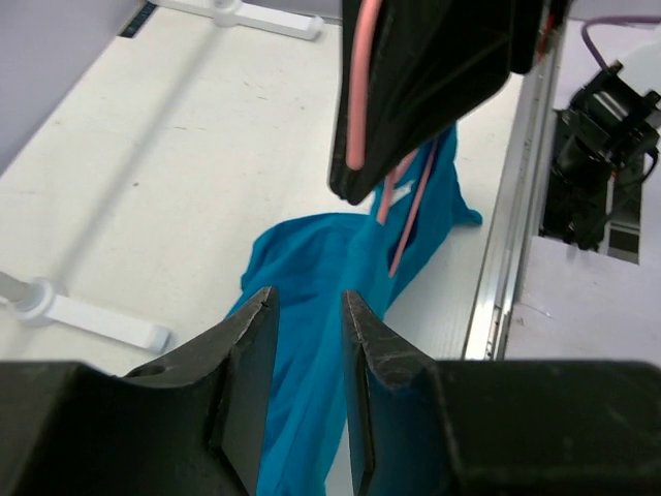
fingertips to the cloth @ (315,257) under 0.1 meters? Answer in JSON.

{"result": false}

